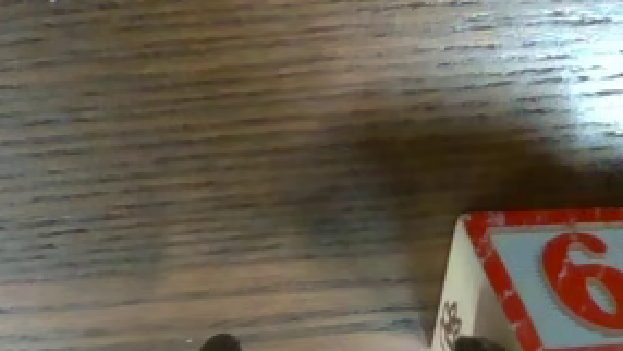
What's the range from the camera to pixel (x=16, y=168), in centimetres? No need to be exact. 9 cm.
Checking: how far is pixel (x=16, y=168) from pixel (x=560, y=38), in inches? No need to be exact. 3 in.
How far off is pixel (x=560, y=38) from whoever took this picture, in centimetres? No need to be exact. 9 cm.
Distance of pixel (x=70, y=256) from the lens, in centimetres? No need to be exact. 10 cm.
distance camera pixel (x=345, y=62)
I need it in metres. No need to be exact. 0.09 m.
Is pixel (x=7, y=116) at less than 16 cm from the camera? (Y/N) Y.
